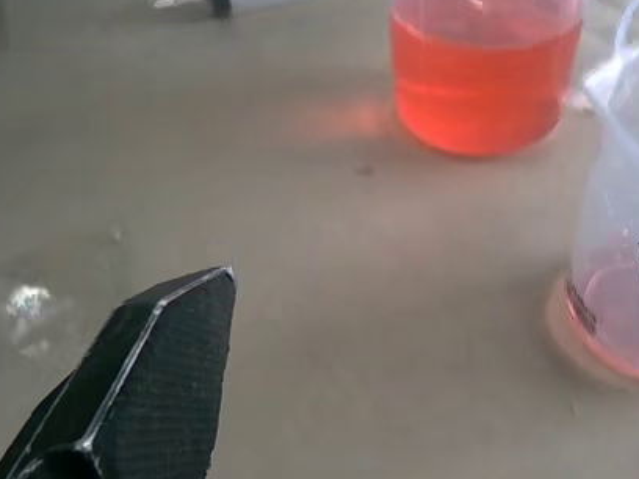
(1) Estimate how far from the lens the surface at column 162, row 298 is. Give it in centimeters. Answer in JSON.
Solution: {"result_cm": 8.1}
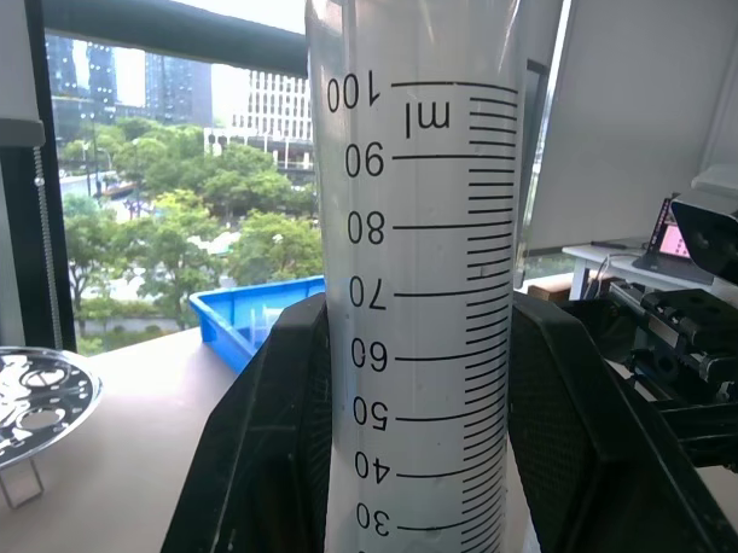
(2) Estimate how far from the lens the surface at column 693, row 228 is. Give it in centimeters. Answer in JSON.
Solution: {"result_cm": 17.5}
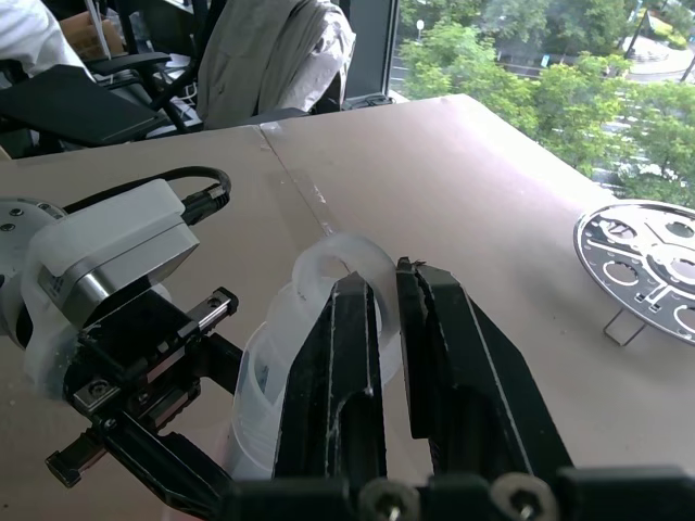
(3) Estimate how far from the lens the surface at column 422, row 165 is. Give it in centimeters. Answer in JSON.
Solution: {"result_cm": 64.7}
